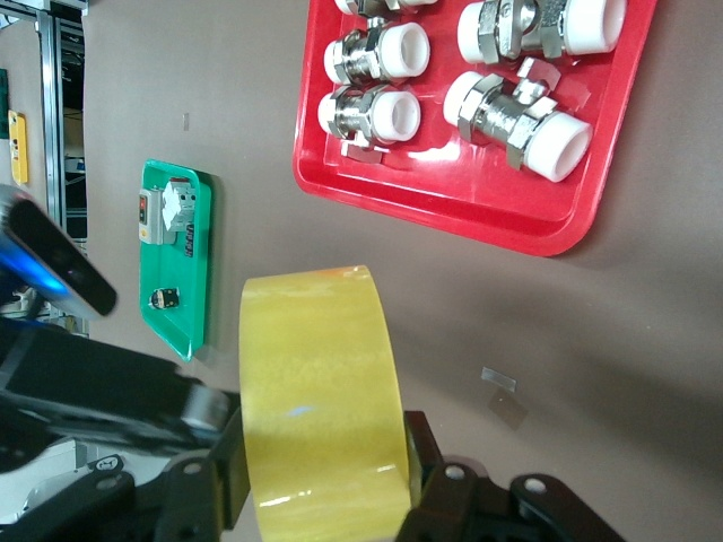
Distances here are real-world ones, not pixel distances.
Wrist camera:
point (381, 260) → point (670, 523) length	305 millimetres
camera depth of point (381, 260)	451 millimetres
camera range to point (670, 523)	284 millimetres
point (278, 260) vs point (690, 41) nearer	point (690, 41)
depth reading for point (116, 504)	105 millimetres
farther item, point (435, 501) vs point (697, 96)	point (697, 96)
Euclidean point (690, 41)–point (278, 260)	466 millimetres
